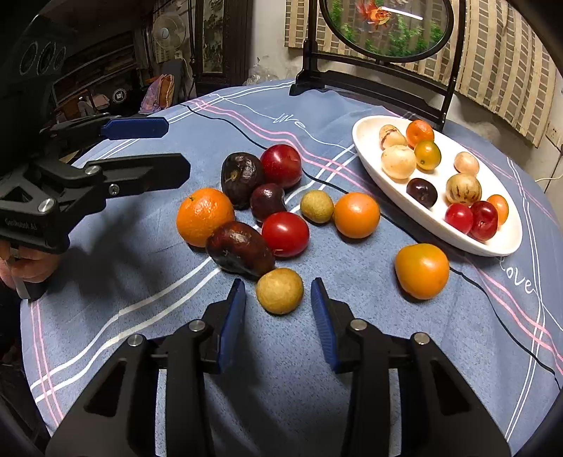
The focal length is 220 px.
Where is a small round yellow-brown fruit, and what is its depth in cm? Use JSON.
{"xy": [279, 290], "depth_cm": 11.4}
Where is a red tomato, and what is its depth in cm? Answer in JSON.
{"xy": [285, 234], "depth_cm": 13.7}
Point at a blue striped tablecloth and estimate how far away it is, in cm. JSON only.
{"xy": [320, 404], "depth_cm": 8.5}
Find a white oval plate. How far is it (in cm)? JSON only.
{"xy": [436, 218], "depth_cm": 12.7}
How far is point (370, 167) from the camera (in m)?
0.17
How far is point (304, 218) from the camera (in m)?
0.18
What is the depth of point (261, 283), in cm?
11.9
